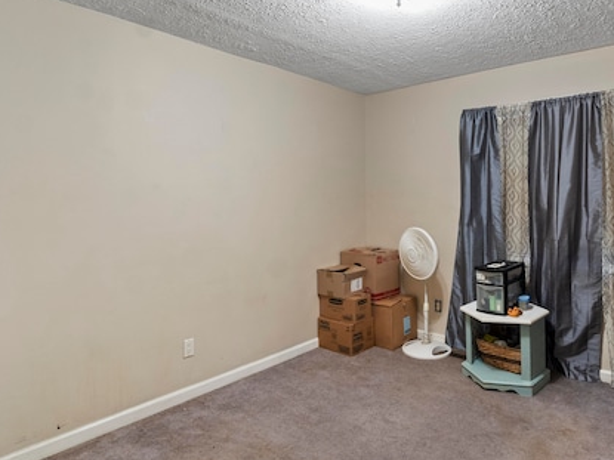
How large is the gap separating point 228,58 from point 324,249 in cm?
178

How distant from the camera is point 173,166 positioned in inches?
117

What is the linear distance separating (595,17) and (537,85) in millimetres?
856

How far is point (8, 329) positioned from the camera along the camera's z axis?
2413 millimetres

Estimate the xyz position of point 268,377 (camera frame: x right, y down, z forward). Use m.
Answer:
(-0.26, 1.08, 3.37)

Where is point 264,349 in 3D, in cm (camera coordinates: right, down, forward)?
(-31, 93, 355)

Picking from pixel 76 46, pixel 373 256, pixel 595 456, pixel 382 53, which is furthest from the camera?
pixel 373 256

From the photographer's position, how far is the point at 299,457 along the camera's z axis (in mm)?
2345

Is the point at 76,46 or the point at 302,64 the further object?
the point at 302,64

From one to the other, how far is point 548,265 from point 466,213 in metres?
0.75

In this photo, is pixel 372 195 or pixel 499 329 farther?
pixel 372 195

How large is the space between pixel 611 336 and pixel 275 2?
3065 mm

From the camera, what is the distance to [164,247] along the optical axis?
2.97 meters

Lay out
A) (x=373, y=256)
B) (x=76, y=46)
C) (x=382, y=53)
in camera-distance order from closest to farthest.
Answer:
(x=76, y=46)
(x=382, y=53)
(x=373, y=256)

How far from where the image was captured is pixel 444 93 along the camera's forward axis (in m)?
3.66

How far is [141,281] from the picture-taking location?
288cm

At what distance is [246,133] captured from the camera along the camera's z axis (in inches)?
131

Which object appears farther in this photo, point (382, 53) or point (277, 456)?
point (382, 53)

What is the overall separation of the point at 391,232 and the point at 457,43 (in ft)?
6.24

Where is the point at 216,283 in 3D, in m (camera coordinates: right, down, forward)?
(-0.62, 0.37, 3.24)

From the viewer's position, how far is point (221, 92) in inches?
125

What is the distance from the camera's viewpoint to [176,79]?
115 inches

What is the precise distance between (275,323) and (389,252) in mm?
1216
